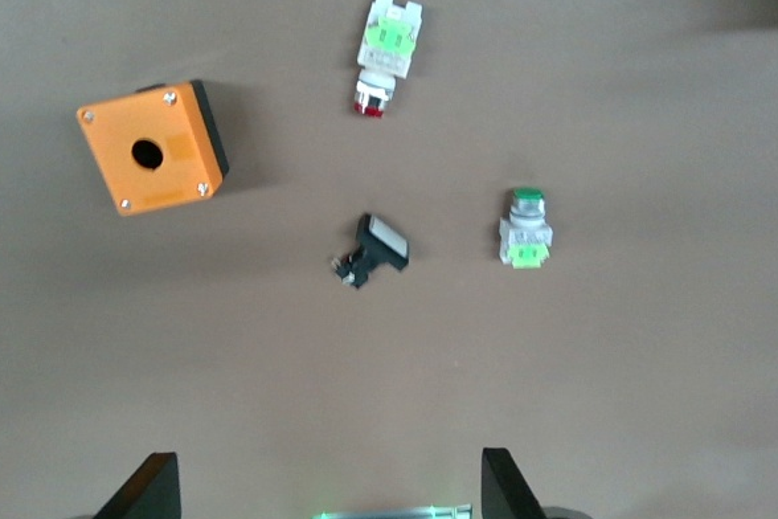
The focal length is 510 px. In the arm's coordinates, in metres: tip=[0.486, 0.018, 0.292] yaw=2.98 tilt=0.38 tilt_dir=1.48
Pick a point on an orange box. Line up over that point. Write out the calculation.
Orange box: pixel (155, 142)
Where the gripper would land: (342, 183)
Error right in the picture: about -0.127 m
Error up in the picture: about 0.052 m
Picture right, in the arm's axes = (cos(yaw), sin(yaw)) = (cos(2.98), sin(2.98)) = (-0.987, 0.161)
Picture up, in the arm's axes = (-sin(yaw), cos(yaw)) = (-0.161, -0.987)
Move = error right * picture right + error up * picture up = -0.127 * (-0.987, 0.161) + 0.052 * (-0.161, -0.987) = (0.117, -0.072) m
Goal = tip + move = (0.486, 0.018) + (0.117, -0.072) = (0.603, -0.054) m
Length of the move = sqrt(0.117^2 + (-0.072)^2) = 0.137 m
Lined up already (within 0.02 m)? 0.137 >= 0.02, so no
